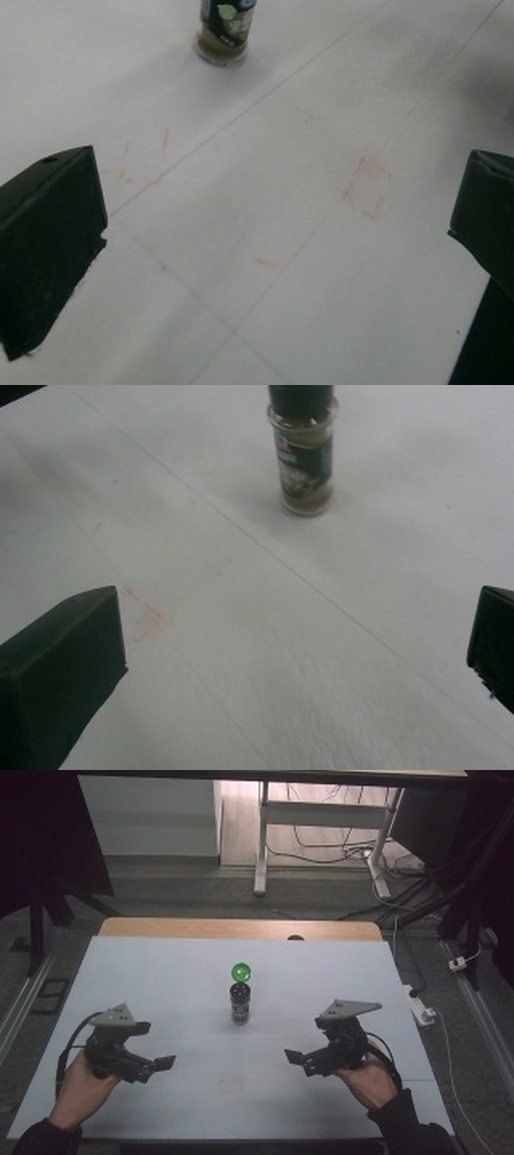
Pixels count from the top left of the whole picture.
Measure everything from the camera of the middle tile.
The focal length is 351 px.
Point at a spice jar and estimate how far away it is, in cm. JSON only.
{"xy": [305, 453], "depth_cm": 21.6}
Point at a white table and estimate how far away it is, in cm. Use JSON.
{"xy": [419, 546], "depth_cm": 23.8}
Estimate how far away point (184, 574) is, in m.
0.252
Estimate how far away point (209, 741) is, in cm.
18.9
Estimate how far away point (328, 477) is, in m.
0.243
